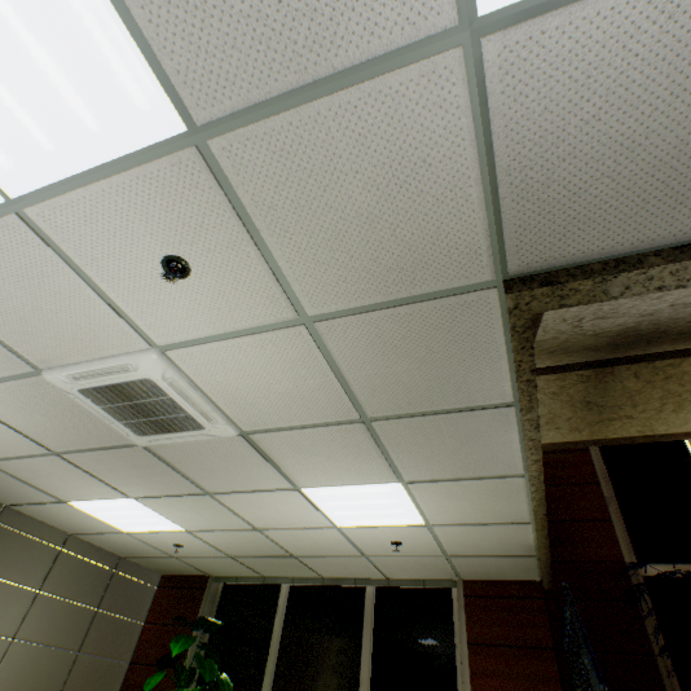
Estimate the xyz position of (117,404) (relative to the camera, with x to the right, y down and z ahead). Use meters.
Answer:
(-1.62, 0.41, 2.98)

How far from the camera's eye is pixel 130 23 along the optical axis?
51.5 inches

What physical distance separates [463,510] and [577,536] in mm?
2658

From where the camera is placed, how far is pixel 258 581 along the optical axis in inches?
259

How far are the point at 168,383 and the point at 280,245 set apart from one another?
139 cm

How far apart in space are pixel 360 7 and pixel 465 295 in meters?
1.21

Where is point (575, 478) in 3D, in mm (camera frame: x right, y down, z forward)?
(3271, 1881, 5885)

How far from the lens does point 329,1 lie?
1.20m

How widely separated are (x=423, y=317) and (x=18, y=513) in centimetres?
598

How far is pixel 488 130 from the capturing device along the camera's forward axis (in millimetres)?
1420

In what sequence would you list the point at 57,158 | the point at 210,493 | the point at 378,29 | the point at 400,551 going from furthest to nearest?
1. the point at 400,551
2. the point at 210,493
3. the point at 57,158
4. the point at 378,29

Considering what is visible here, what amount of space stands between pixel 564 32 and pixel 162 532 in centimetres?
611

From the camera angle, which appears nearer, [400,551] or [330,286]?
[330,286]

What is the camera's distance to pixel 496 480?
3.36m

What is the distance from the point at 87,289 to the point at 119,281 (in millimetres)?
221

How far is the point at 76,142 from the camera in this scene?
1.62 m

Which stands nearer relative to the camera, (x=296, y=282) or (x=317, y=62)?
(x=317, y=62)

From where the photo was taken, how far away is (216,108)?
4.78ft

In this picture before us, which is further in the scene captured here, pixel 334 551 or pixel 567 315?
pixel 334 551

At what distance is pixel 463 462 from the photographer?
3192mm

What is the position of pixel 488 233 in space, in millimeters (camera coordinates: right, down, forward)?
(599, -469, 1706)

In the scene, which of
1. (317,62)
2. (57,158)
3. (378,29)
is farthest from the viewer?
(57,158)

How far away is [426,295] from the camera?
2012 mm
